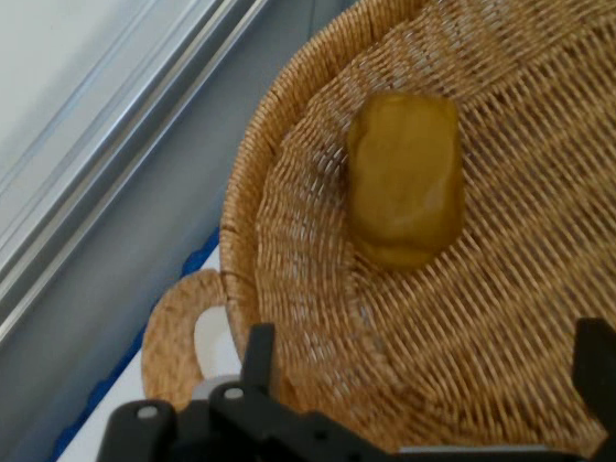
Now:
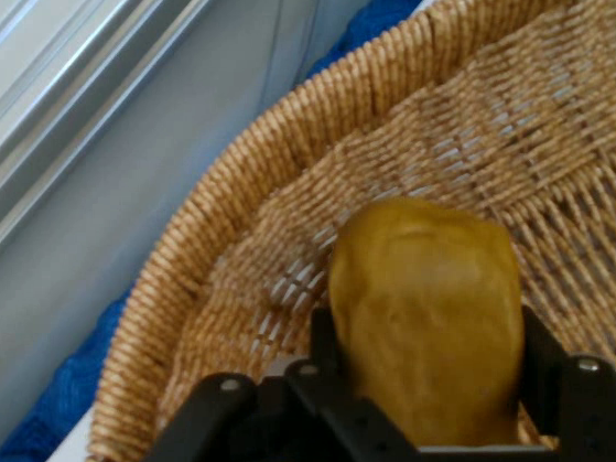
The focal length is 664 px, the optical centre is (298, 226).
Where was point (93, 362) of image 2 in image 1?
hidden
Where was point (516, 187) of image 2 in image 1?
[469, 88]
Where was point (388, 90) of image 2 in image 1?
[379, 22]
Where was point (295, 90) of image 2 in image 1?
[327, 25]
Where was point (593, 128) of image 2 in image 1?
[514, 46]
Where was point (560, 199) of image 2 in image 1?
[497, 92]
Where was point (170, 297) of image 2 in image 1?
[260, 146]
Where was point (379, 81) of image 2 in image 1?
[374, 16]
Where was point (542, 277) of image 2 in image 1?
[488, 141]
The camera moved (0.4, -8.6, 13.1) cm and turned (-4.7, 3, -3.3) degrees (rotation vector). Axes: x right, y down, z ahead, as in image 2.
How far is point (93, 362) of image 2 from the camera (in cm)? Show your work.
In image 1: hidden, so can't triangulate
Depth ≈ 46.7 cm
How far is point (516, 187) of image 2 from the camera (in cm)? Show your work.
In image 1: (469, 88)
Lens distortion: small
Corrected for the turn = (469, 88) rotated by (4.7, -3, 3.3) degrees = (445, 41)
Disparity in y = 41 - 187 = -146 px
Pixels from centre = 41 - 226 = -185 px
Depth = (focal length · move down - pixels from centre · move ahead) / disparity = (664 · (-8.6) - (-185) · 13.1) / (-146) = (-5710.4 - (-2423.5)) / (-146) = -3286.9 / (-146) = 22.5 cm
